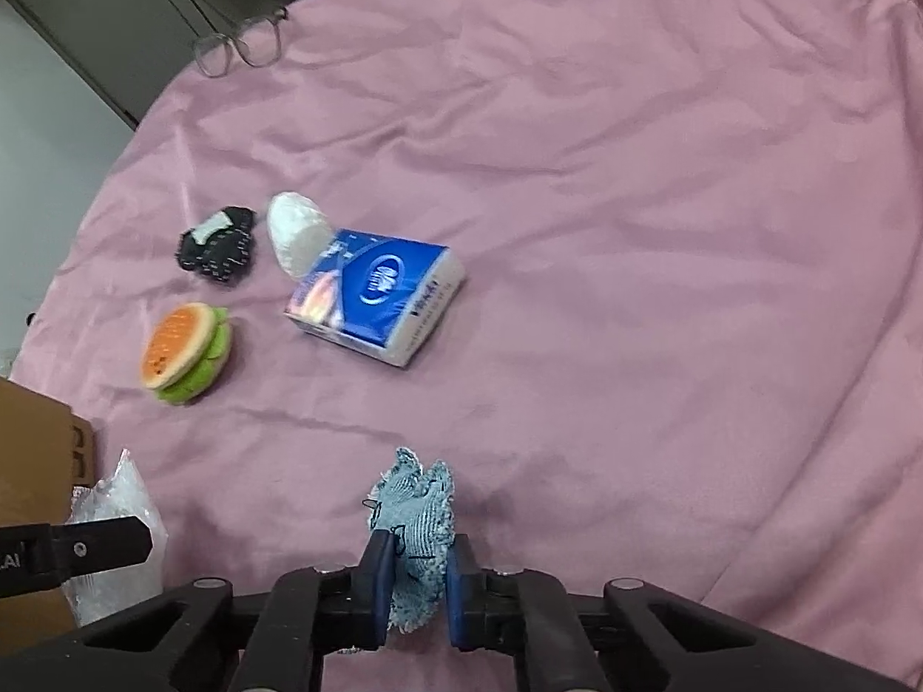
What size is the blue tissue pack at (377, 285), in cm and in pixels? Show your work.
True size ≈ 5.3 cm
Edges: (347, 346), (401, 239)
Size in the image = √((401 − 347)² + (346 − 239)²) = 120 px
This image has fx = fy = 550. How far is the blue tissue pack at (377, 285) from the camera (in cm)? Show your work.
Distance from the camera = focal length × true size ÷ size in the image = 550 × 5.3 ÷ 120 = 24.3 cm
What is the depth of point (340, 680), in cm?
19.0
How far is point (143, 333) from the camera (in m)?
0.337
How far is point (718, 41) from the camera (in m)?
0.234
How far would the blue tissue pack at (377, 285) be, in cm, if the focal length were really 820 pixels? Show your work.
Distance from the camera = focal length × true size ÷ size in the image = 820 × 5.3 ÷ 120 = 36.2 cm
